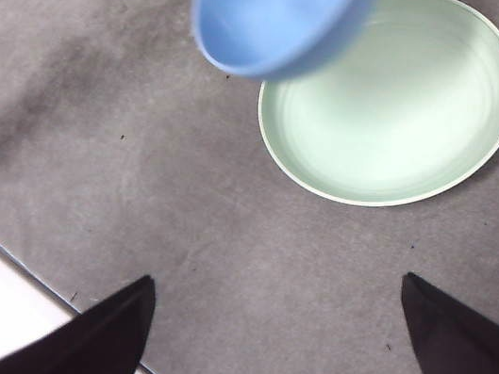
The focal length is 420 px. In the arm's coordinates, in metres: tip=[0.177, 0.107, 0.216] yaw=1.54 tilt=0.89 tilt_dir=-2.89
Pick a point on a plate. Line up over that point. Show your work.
Plate: at (397, 121)
Going straight down, the gripper lands at: (369, 355)
Error right in the picture: about 0.040 m
Error up in the picture: about 0.175 m
Picture right, in the arm's axes = (cos(yaw), sin(yaw)) = (cos(1.54), sin(1.54)) = (0.031, 1.000)
Picture up, in the arm's axes = (-sin(yaw), cos(yaw)) = (-1.000, 0.031)
Move = error right * picture right + error up * picture up = 0.040 * (0.031, 1.000) + 0.175 * (-1.000, 0.031) = (-0.174, 0.045) m
Goal = tip + move = (0.177, 0.107) + (-0.174, 0.045) = (0.003, 0.152) m
Length of the move = sqrt((-0.174)^2 + 0.045^2) = 0.180 m
Already lined up (within 0.02 m)? 0.180 >= 0.02, so no
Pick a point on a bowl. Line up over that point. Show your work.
Bowl: at (272, 20)
Going straight down, the gripper lands at: (369, 355)
Error right in the picture: about -0.046 m
Error up in the picture: about 0.244 m
Picture right, in the arm's axes = (cos(yaw), sin(yaw)) = (cos(1.54), sin(1.54)) = (0.031, 1.000)
Picture up, in the arm's axes = (-sin(yaw), cos(yaw)) = (-1.000, 0.031)
Move = error right * picture right + error up * picture up = -0.046 * (0.031, 1.000) + 0.244 * (-1.000, 0.031) = (-0.245, -0.038) m
Goal = tip + move = (0.177, 0.107) + (-0.245, -0.038) = (-0.068, 0.069) m
Length of the move = sqrt((-0.245)^2 + (-0.038)^2) = 0.248 m
Already lined up (within 0.02 m)? 0.248 >= 0.02, so no
